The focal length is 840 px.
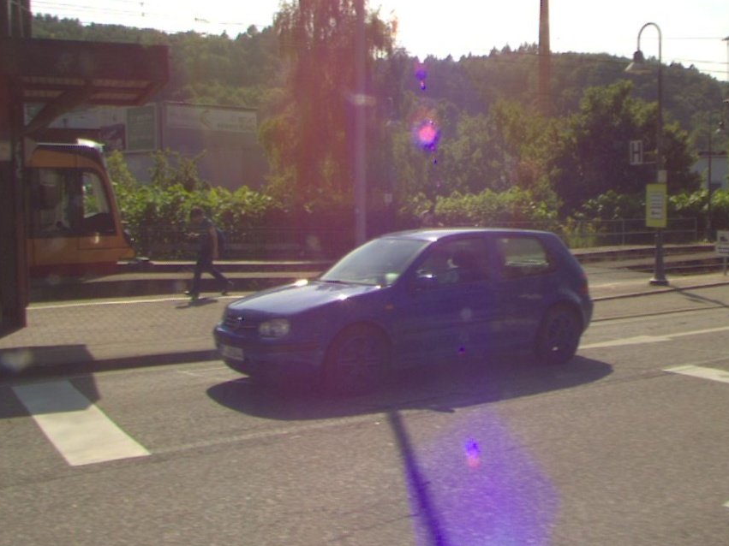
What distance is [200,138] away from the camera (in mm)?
62613

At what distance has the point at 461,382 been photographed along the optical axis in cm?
807

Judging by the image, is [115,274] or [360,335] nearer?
[360,335]

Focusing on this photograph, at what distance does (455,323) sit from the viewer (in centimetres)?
802

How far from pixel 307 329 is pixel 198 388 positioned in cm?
146

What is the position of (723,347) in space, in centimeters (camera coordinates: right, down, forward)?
(436, 87, 990)

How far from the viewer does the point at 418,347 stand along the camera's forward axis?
25.7 ft

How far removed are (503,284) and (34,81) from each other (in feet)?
23.2

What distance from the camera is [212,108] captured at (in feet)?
207

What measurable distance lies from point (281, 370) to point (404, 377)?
1.58 meters

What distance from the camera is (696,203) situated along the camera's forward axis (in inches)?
1450

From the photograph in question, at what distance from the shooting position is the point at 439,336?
794 cm

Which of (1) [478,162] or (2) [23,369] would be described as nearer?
(2) [23,369]

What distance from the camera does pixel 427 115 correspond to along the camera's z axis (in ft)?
172

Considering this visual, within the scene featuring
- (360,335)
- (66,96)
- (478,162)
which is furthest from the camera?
(478,162)

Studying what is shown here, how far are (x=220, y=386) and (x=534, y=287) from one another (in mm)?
3260

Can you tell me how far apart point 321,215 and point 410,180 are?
10832 mm

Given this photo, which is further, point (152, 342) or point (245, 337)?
point (152, 342)

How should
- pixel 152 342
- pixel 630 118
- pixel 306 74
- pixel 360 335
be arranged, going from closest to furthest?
pixel 360 335 < pixel 152 342 < pixel 306 74 < pixel 630 118

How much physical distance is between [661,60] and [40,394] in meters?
13.8

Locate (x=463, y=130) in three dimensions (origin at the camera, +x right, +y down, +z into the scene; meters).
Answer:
(6.36, -8.76, 53.04)

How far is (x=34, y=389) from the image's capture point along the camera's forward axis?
8159mm

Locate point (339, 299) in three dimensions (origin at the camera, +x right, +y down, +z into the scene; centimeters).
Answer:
(-20, 23, 749)
